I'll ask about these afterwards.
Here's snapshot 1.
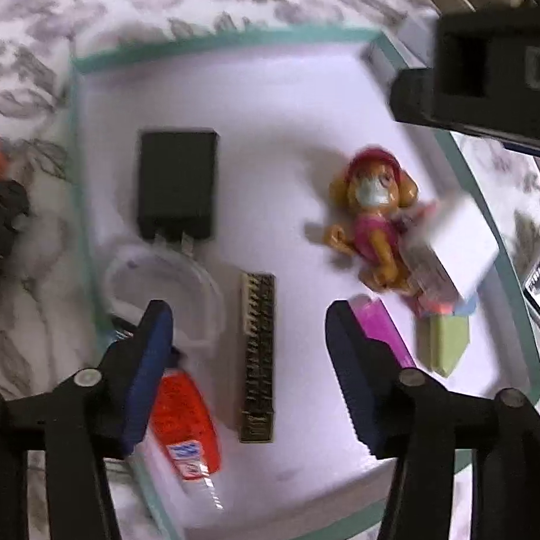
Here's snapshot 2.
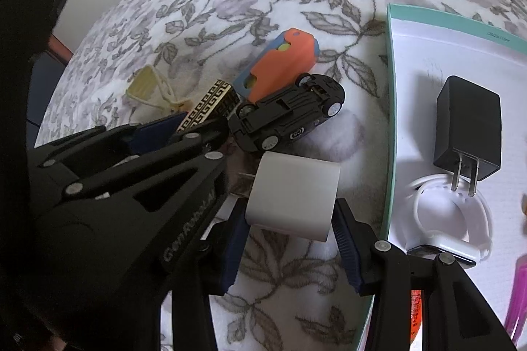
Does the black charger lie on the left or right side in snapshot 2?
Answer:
right
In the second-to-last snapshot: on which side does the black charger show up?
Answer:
left
